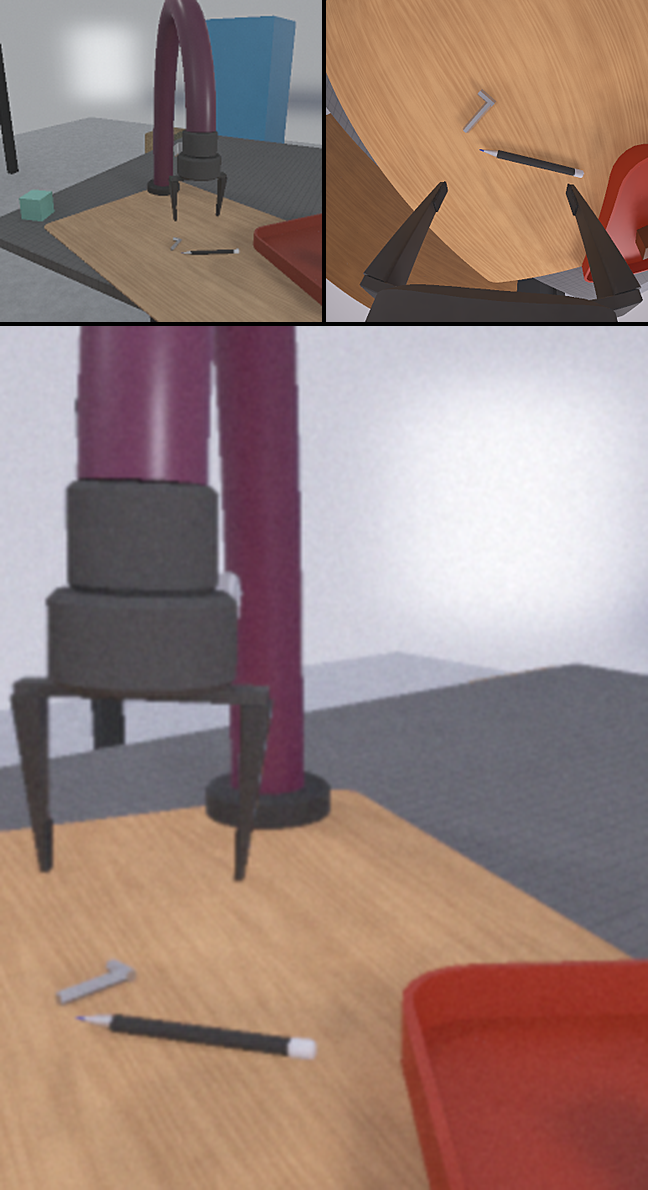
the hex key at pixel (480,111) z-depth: 16.4 cm
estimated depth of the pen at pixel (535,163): 17.7 cm
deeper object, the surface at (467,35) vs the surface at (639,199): the surface at (639,199)
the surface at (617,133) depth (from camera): 15.3 cm
